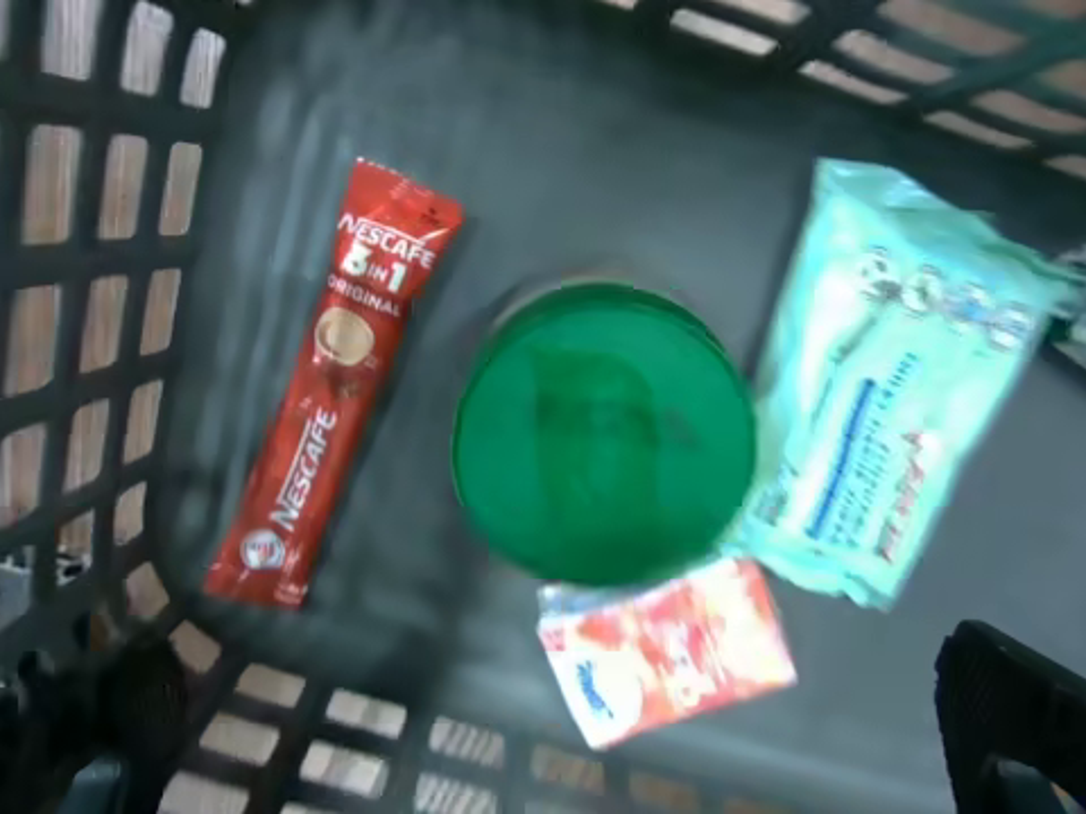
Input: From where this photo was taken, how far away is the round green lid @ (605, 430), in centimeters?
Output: Approx. 16.6 centimeters.
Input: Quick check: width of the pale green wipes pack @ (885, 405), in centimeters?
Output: Approx. 7.6 centimeters.
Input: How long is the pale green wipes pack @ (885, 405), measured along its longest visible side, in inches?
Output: Approx. 4.9 inches.
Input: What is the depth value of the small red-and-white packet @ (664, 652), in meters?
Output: Approx. 0.252 meters.
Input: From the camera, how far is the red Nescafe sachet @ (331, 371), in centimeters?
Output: Approx. 23.9 centimeters.
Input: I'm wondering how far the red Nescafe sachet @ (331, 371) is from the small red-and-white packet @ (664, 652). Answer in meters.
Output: Approx. 0.146 meters.
